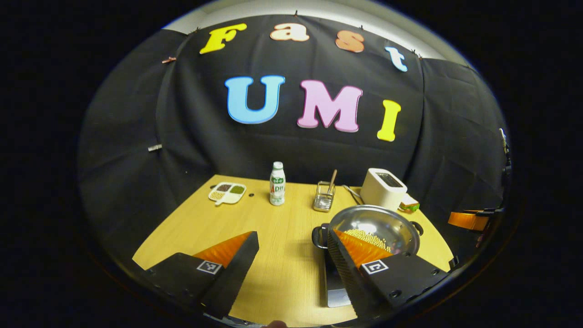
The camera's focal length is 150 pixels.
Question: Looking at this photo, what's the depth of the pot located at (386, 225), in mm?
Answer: 354 mm

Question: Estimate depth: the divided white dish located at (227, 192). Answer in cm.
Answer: 62.9 cm

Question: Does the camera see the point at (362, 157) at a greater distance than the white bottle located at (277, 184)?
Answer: Yes

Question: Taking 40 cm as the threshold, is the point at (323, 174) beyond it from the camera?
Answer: Yes

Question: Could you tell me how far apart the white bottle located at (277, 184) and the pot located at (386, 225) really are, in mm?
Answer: 438 mm

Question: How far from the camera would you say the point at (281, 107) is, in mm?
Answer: 734 mm

